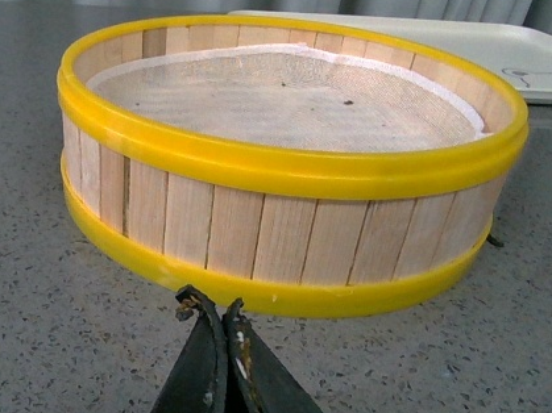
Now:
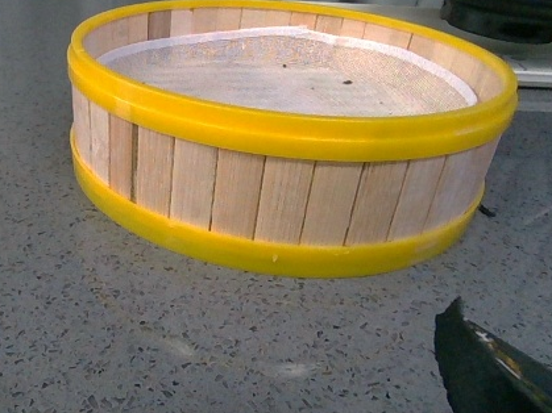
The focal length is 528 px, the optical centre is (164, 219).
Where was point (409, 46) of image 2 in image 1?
[411, 66]
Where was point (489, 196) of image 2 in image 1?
[497, 225]
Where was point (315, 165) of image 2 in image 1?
[317, 203]
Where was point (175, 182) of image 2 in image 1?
[169, 217]
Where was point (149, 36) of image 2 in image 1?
[144, 54]
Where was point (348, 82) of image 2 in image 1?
[349, 102]
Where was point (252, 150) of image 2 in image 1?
[250, 188]
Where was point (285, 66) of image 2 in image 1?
[284, 85]
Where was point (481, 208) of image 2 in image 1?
[489, 238]
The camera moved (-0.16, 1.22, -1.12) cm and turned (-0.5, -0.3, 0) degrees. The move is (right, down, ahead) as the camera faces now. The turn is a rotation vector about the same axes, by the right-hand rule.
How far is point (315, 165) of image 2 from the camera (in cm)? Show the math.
In image 1: (317, 203)
Lens distortion: small
With the camera's turn undone = (317, 203) rotated by (0.5, 0.3, 0) degrees = (320, 198)
Disparity in y = 198 − 165 = 33 px
Pixels from centre = 198 − 219 = -21 px
Depth = (focal length × move down − pixels from centre × move ahead) ÷ disparity = (528 × 1.22 − (-21) × (-1.12)) ÷ 33 = (644.16 − 23.52) ÷ 33 = 620.64 ÷ 33 = 18.8 cm
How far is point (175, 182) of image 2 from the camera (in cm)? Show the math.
In image 1: (169, 217)
Lens distortion: small
With the camera's turn undone = (169, 217) rotated by (0.5, 0.3, 0) degrees = (172, 212)
Disparity in y = 212 − 182 = 30 px
Pixels from centre = 212 − 219 = -7 px
Depth = (focal length × move down − pixels from centre × move ahead) ÷ disparity = (528 × 1.22 − (-7) × (-1.12)) ÷ 30 = (644.16 − 7.84) ÷ 30 = 636.32 ÷ 30 = 21.2 cm
